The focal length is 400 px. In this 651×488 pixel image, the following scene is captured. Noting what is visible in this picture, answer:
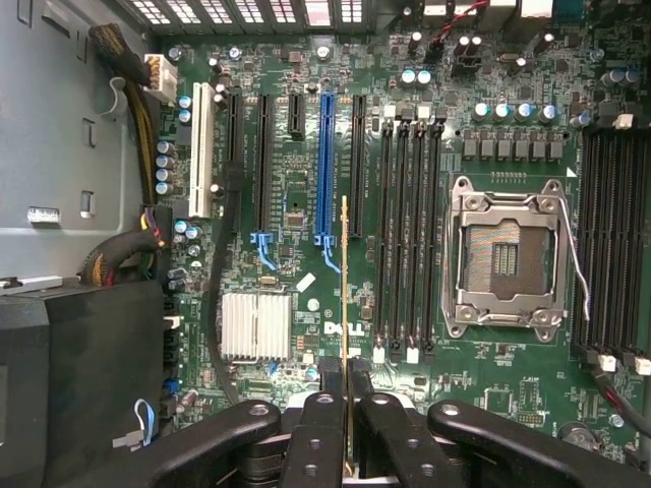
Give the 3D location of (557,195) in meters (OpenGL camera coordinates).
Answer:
(0.146, 0.033, -0.249)

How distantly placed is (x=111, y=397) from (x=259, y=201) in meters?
0.139

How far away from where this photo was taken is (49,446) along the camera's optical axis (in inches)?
6.33

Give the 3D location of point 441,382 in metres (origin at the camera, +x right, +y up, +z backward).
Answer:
(0.077, -0.087, -0.260)

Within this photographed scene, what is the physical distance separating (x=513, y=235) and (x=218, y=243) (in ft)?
0.614

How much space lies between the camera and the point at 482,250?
0.253 metres

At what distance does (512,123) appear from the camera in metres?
0.251

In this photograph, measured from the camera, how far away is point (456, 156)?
10.04 inches

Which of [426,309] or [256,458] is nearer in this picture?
[256,458]

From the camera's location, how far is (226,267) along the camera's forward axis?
0.270 metres

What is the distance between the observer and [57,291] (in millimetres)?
178

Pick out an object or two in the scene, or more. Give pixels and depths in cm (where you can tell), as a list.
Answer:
- ram stick (345, 286)
- open processor socket (510, 255): 25.2 cm
- black shroud (82, 386): 17.7 cm

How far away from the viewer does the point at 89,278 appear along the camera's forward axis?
0.672 feet

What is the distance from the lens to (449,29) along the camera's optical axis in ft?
0.827

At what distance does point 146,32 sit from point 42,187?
13.9cm

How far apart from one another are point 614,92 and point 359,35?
6.45 inches

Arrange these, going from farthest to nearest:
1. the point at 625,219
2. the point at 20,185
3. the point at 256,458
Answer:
the point at 625,219, the point at 20,185, the point at 256,458

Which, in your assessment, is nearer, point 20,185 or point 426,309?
point 20,185
